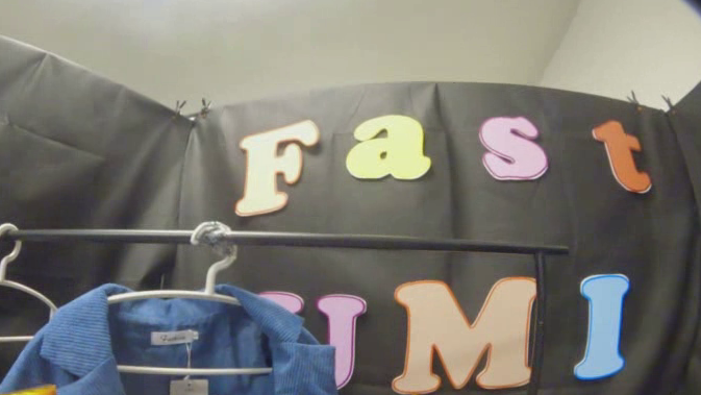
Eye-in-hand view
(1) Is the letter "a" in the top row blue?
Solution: No, it's yellow.
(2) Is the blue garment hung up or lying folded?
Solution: It is hung up on a white hanger.
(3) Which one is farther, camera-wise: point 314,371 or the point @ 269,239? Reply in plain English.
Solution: Given point 314,371 and the point @ 269,239, the farther one from the lens is the point @ 269,239.
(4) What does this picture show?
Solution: A blue garment hangs on a dark clothes rack in front of a black backdrop decorated with large colourful letters.
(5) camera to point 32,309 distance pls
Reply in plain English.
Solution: The camera is separated from point 32,309 by 454 mm.
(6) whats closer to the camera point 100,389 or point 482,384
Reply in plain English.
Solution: Comparing how far point 100,389 and point 482,384 are from the camera, the nearer is point 100,389.
